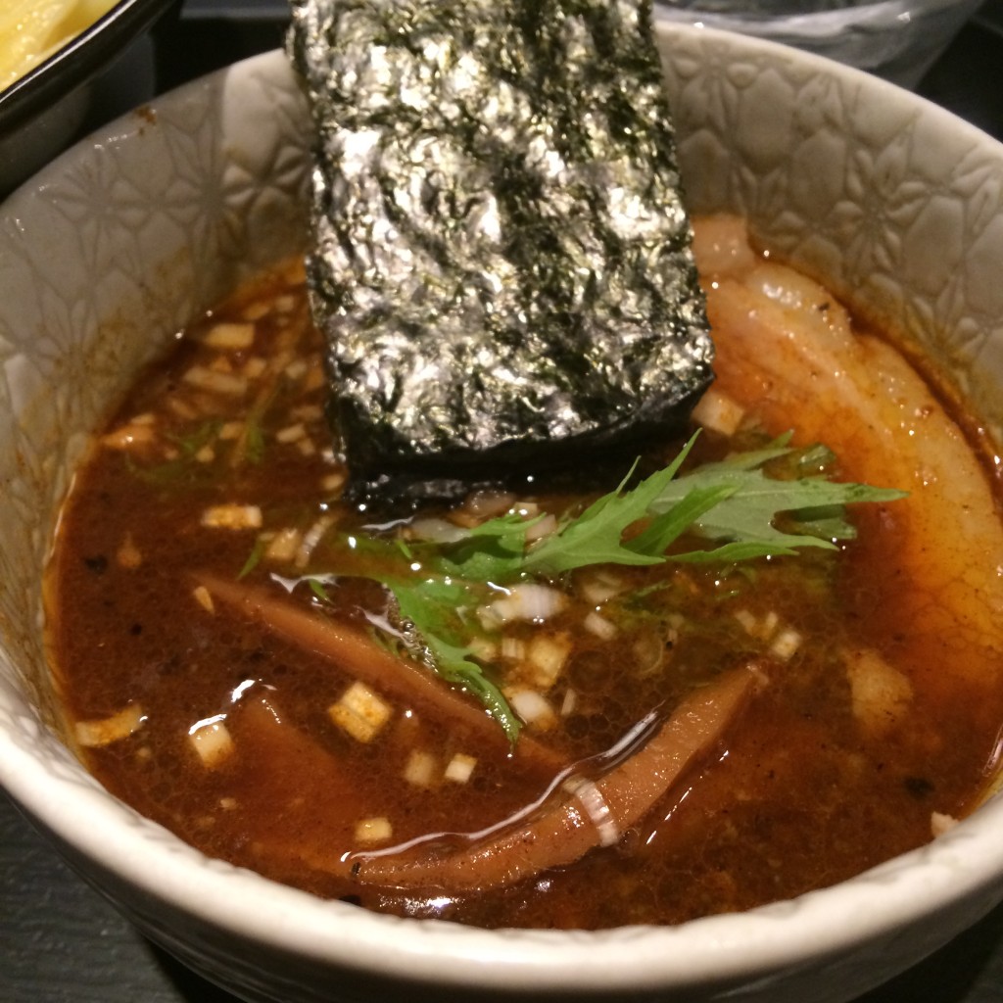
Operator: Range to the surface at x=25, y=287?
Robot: Approx. 196 millimeters.
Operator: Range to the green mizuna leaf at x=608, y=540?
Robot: Approx. 192 millimeters.
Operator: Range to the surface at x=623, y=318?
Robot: Approx. 207 millimeters.
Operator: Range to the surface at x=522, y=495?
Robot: Approx. 207 millimeters.
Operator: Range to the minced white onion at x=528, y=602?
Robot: Approx. 196 millimeters.
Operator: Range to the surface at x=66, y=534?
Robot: Approx. 204 millimeters.
